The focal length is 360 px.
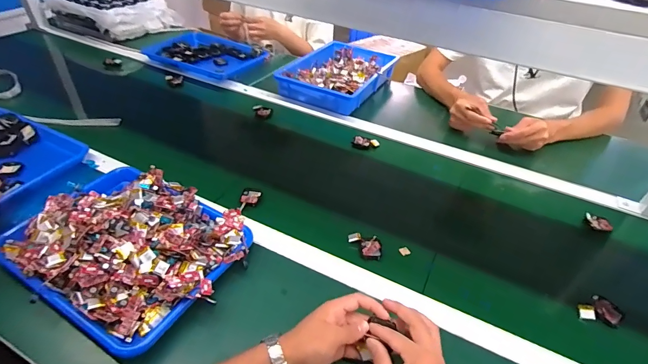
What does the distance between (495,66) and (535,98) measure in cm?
14.3

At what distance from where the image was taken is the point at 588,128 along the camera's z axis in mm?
888

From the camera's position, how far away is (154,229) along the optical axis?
0.53 meters

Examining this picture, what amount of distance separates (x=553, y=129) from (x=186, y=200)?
0.81 meters

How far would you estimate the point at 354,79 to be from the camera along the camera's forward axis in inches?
40.41

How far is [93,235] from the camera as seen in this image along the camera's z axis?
51.6cm

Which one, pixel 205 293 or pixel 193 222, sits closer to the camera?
pixel 205 293

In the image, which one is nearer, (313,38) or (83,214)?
(83,214)

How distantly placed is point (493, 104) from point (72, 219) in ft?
3.46

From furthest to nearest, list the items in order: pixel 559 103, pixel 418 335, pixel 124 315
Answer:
1. pixel 559 103
2. pixel 124 315
3. pixel 418 335

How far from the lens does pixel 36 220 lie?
1.846ft

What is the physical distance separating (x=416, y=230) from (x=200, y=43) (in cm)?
89.4

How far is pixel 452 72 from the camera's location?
65.85 inches

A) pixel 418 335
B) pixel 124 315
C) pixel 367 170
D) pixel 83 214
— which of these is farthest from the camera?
pixel 367 170

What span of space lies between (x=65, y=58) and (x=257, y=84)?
80.8cm

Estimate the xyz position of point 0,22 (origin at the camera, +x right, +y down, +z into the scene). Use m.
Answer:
(-1.388, -0.680, 1.592)

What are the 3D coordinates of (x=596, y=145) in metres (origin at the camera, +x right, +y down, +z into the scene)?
(0.705, -0.094, 0.925)

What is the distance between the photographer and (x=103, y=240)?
19.50 inches

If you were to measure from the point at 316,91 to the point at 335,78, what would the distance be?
0.09m

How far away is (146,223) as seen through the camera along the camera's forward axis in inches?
21.13

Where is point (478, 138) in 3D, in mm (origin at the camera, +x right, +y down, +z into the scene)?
(398, -110, 925)

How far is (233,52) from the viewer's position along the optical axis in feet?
3.84

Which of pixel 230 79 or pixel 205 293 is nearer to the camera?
pixel 205 293
